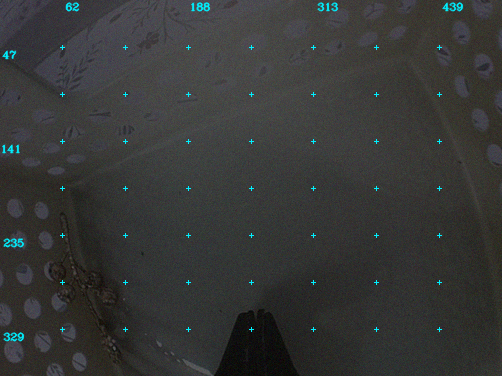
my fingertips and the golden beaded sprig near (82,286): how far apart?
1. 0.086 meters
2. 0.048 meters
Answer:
1
